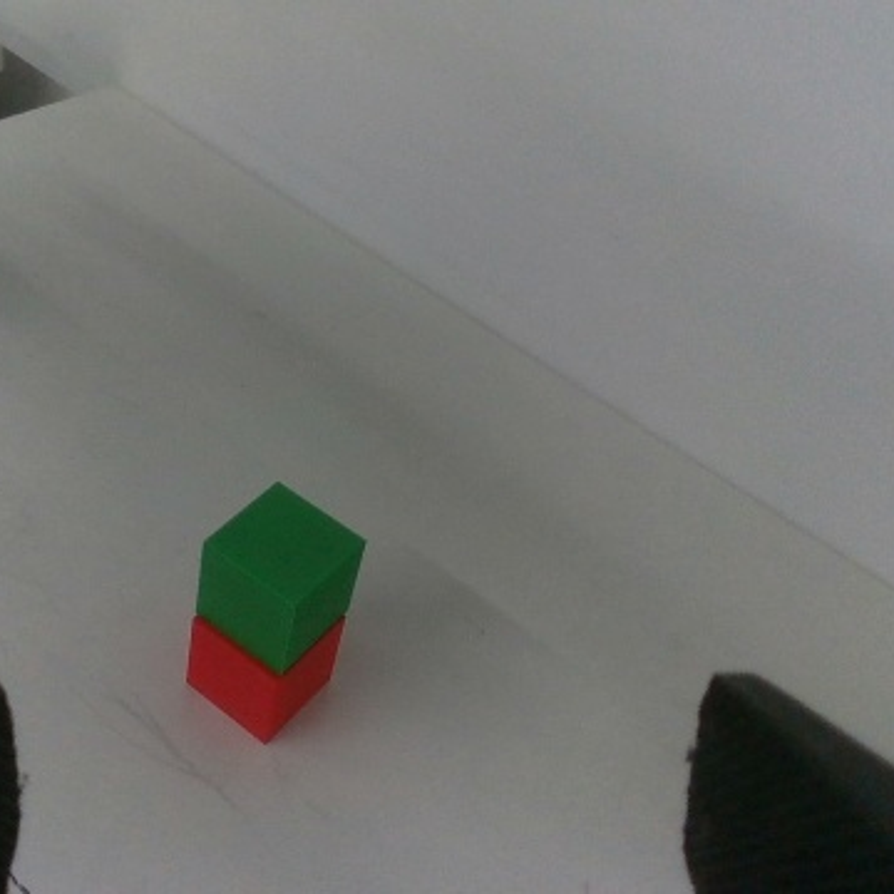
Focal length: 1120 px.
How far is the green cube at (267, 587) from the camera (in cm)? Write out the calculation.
Real span ≈ 6.9 cm
Edges: (231, 637), (322, 513)
Apparent span = sqrt((322 - 231)^2 + (637 - 513)^2) = 154 px
Depth = focal length * real span / apparent span = 1120 * 6.9 / 154 = 50.2 cm
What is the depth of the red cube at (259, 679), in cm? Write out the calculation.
Real span ≈ 6.7 cm
Edges: (187, 678), (326, 680)
Apparent span = sqrt((326 - 187)^2 + (680 - 678)^2) = 139 px
Depth = focal length * real span / apparent span = 1120 * 6.7 / 139 = 54.0 cm
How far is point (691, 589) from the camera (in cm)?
64.5
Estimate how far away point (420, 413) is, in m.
0.708
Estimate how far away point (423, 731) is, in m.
0.554
